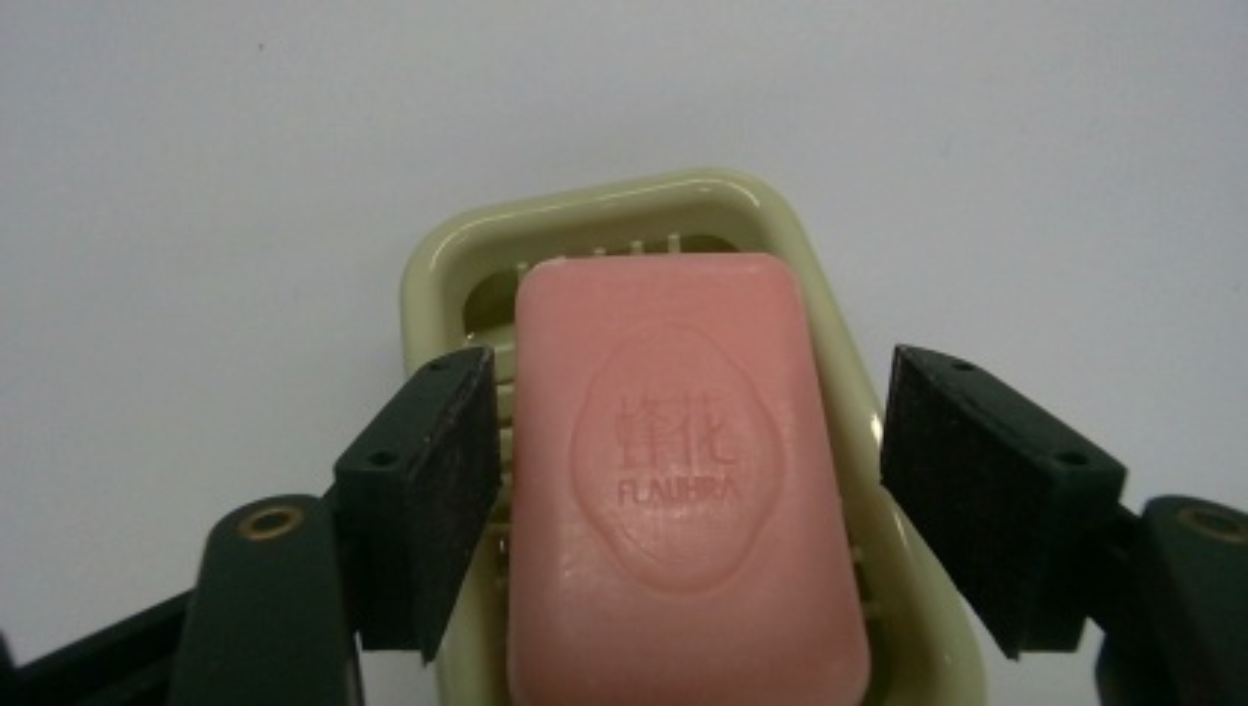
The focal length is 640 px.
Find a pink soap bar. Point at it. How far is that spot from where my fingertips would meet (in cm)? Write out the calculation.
Where the fingertips would meet: pixel (678, 395), depth ≈ 11.4 cm
Pink soap bar: pixel (687, 592), depth ≈ 9.0 cm
Ahead = object depth − fingertip depth = 9.0 − 11.4 = -2.4 cm
Right of the fingertips ≈ -0.1 cm
Down from the fingertips ≈ 2.6 cm
Distance = √(ahead² + right² + down²) = √((-2.4)² + (-0.1)² + 2.6²) = 3.5 cm
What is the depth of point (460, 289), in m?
0.136
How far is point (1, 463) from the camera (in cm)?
14.6
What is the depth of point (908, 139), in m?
0.185
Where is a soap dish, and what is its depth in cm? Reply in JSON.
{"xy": [699, 210], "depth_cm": 14.3}
